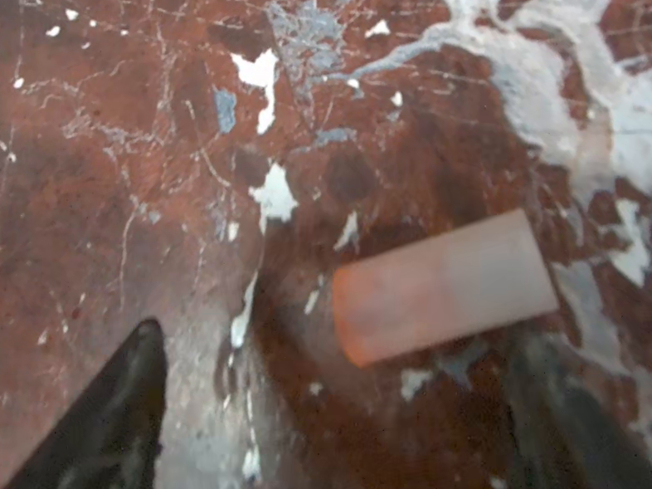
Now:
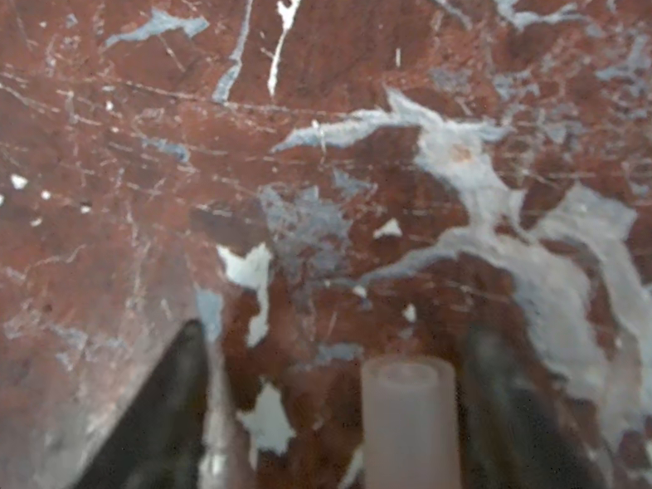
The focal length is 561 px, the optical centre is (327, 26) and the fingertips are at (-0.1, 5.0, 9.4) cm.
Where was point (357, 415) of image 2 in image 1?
[350, 186]
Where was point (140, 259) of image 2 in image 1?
[168, 69]
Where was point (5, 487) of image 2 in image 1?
[66, 254]
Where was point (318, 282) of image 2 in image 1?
[317, 78]
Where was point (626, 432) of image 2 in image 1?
[597, 192]
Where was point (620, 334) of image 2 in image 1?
[592, 106]
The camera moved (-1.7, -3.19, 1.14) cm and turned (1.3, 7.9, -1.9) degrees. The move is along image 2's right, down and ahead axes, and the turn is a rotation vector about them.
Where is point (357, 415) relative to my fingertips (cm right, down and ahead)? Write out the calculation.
In image 1: (350, 186)
Lens distortion: small
Without the rotation = (350, 186) rotated by (-1.3, -7.9, 1.9) degrees = (267, 200)
Parallax in y = 200 - 415 = -215 px
Pixels from centre = 200 - 26 = 174 px
Depth = (focal length * move down - pixels from centre * move ahead) / parallax = (561 * (-3.19) - 174 * 1.14) / (-215) = (-1789.59 - 198.36) / (-215) = -1987.95 / (-215) = 9.2 cm
Right of the camera: about 0.5 cm
Down from the camera: about 6.0 cm
Offset = (right, down, depth) - fingertips = (0.5, 6.0, 9.2) - (-0.1, 5.0, 9.4) = (0.6, 1.0, -0.2) cm
Between the fingers? yes
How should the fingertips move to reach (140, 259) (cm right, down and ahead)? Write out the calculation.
In image 1: (168, 69)
Lens distortion: small
Without the rotation = (168, 69) rotated by (-1.3, -7.9, 1.9) degrees = (78, 77)
Parallax in y = 77 - 259 = -182 px
Pixels from centre = 77 - 26 = 51 px
Depth = (focal length * move down - pixels from centre * move ahead) / parallax = (561 * (-3.19) - 51 * 1.14) / (-182) = (-1789.59 - 58.14) / (-182) = -1847.73 / (-182) = 10.2 cm
Right of the camera: about -3.4 cm
Down from the camera: about 3.9 cm
Offset = (right, down, depth) - fingertips = (-3.4, 3.9, 10.2) - (-0.1, 5.0, 9.4) = (-3.3, -1.1, 0.8) cm
Between the fingers? maybe
